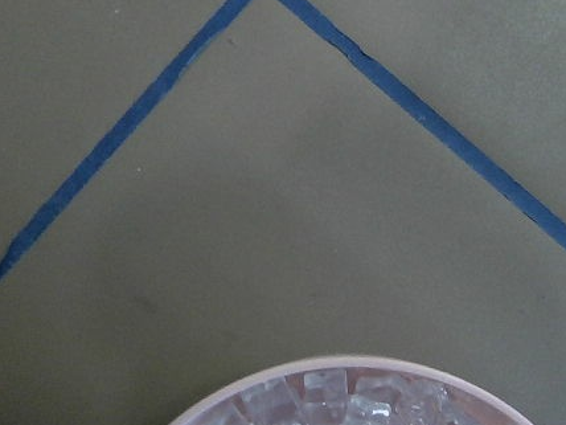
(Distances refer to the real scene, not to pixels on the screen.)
(1) Distance from point column 422, row 106 to point column 29, row 54?
Solution: It's about 20.9 cm.
(2) Please tell me the depth of point column 422, row 106 as seen from the camera.
Solution: Approximately 31.8 cm.
(3) Now find how far point column 496, row 4 is from point column 564, row 39.
Solution: The distance is about 4.0 cm.
(4) Give me the depth of point column 29, row 54.
Solution: I'd estimate 33.6 cm.
(5) Tell me the distance from the viewpoint to point column 87, row 335.
Solution: 33.4 cm.
(6) What's the as-the-crow-flies distance from point column 296, row 54 to point column 87, row 335?
Solution: It comes to 18.5 cm.
(7) What's the depth to point column 44, row 150?
Solution: About 33.6 cm.
